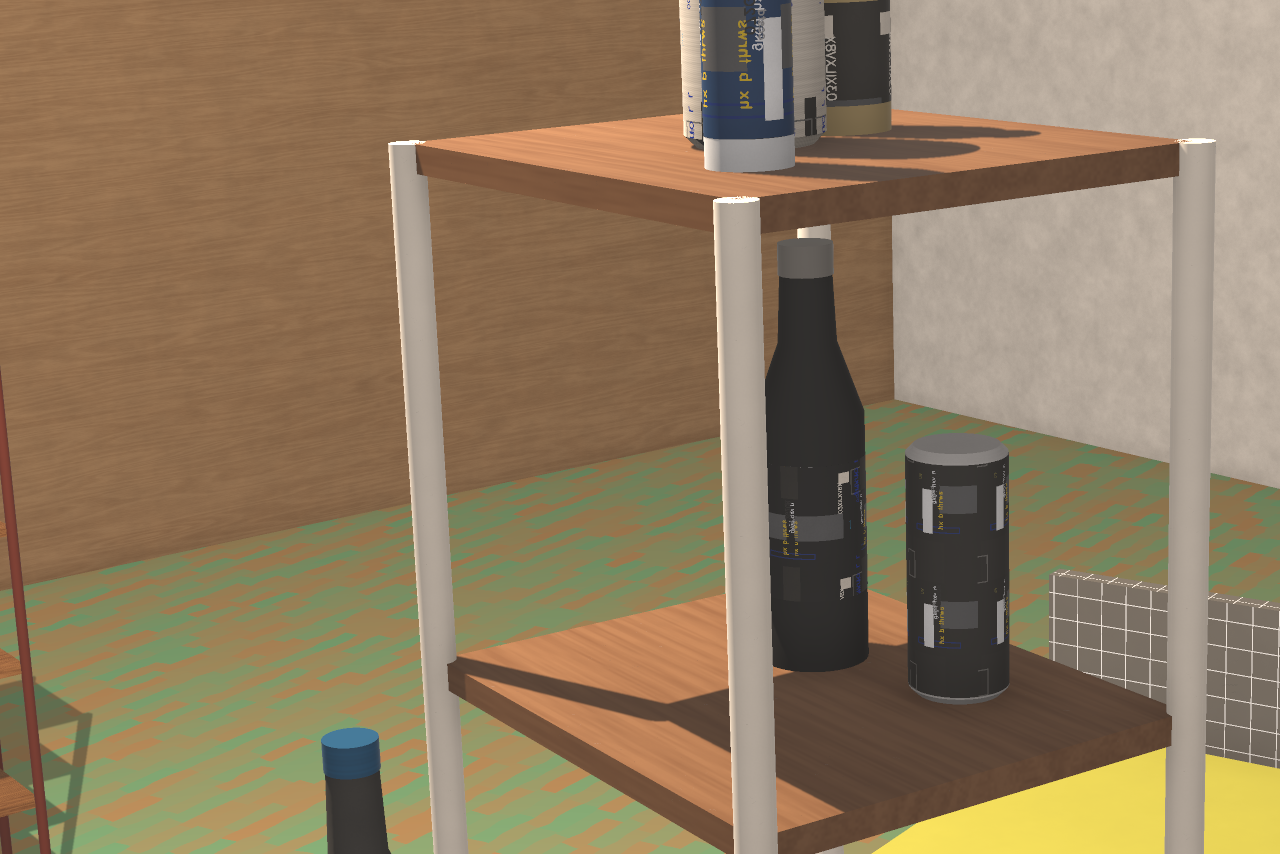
Q: Estimate how far from the lens the bottle at (814,475) is. Tell me briefly.
A: The bottle at (814,475) is at a depth of 1.26 m.
Q: How much is the distance from the can at (957,567) to the bottle at (814,475)? Use a full sentence.
A: A straight line from the can at (957,567) to the bottle at (814,475) would be 0.10 m long.
Q: Let me check the distance from the spot at (818,812) to the spot at (574,751). Use a full sentence.
A: The spot at (574,751) lies at a distance from the spot at (818,812) of about 0.16 m.
Q: How far does the spot at (1192,619) lie from the point of view of this shot? Use a full sentence.
A: Relative to the camera, the spot at (1192,619) sits at a depth of 1.18 m.
